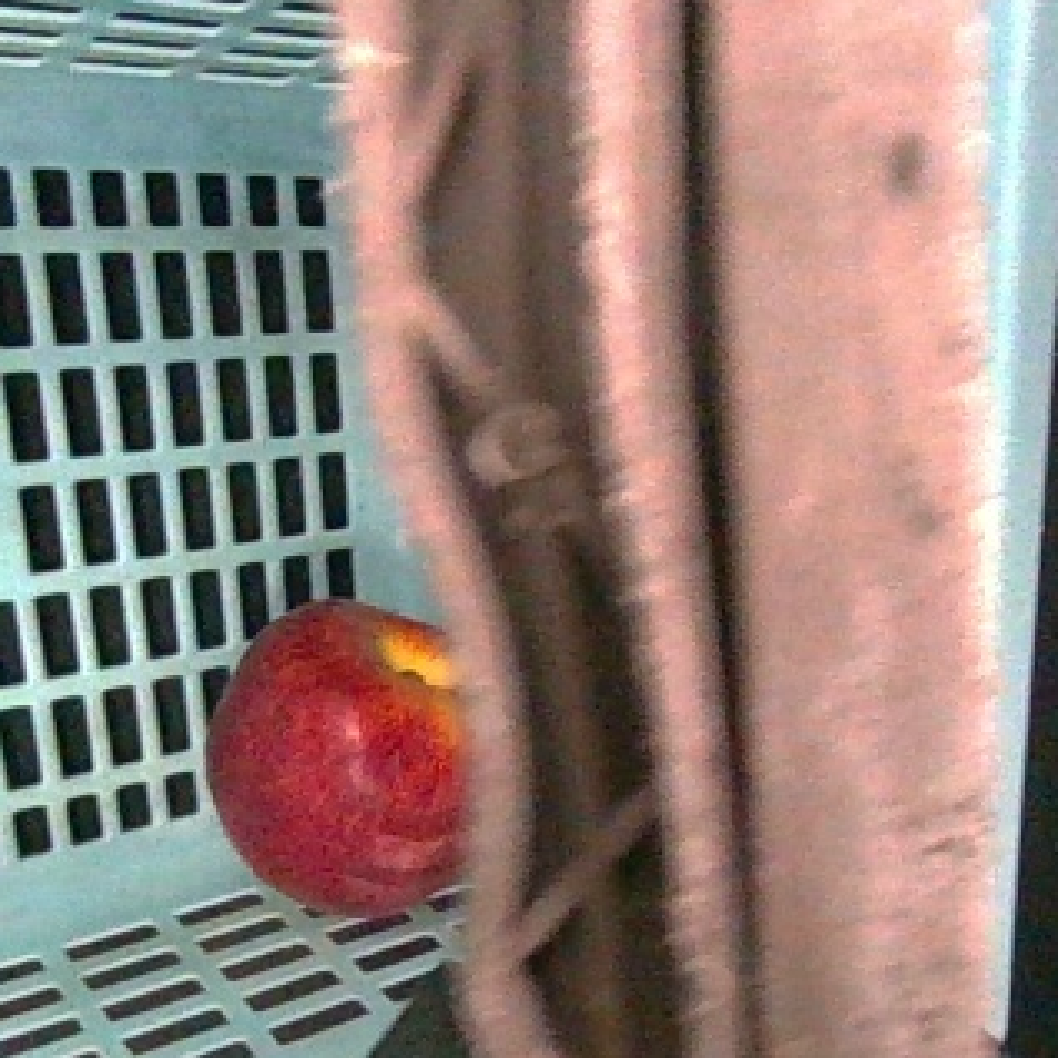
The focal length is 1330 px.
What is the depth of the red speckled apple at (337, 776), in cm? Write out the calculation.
Actual span ≈ 8.3 cm
Edges: (337, 600), (337, 916)
Span in the image = 916 - 600 = 316 px
Depth = focal length × actual span / span in the image = 1330 × 8.3 / 316 = 34.9 cm
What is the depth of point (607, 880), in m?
0.075
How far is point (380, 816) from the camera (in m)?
0.329
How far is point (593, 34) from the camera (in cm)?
6.4
